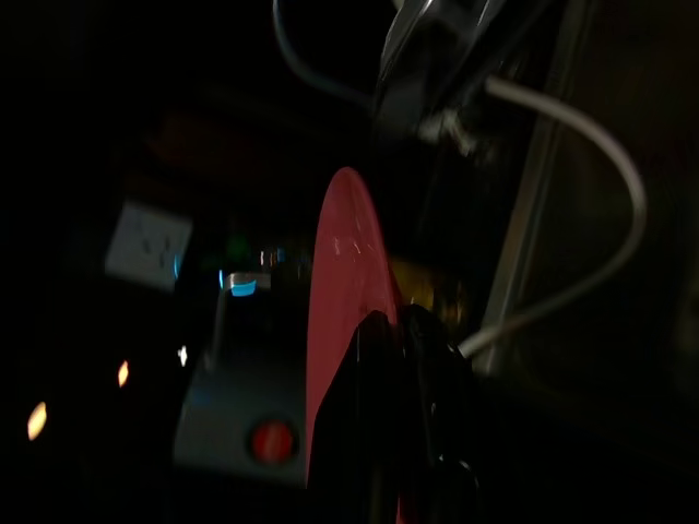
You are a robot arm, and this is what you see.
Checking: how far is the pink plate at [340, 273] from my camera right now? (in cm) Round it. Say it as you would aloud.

nineteen centimetres

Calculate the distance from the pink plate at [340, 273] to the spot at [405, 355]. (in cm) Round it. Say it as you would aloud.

eleven centimetres

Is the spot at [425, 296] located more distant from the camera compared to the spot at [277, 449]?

yes

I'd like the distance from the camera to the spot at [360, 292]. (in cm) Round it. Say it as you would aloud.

sixteen centimetres

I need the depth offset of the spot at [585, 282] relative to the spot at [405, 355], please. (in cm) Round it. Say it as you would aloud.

thirty-four centimetres

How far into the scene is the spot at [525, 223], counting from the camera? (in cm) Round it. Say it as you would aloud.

forty-six centimetres

